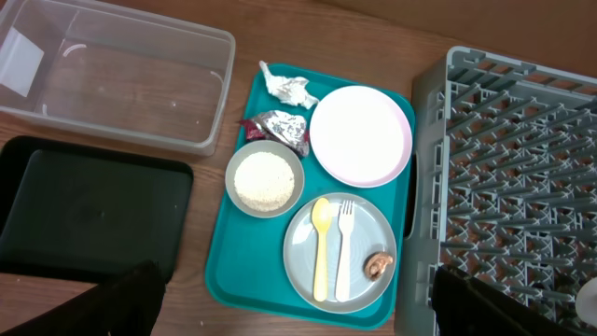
1. Could you estimate how far the round pale plate seen at 371,237 is from the fingertips of the gripper (mm)?
439 millimetres.
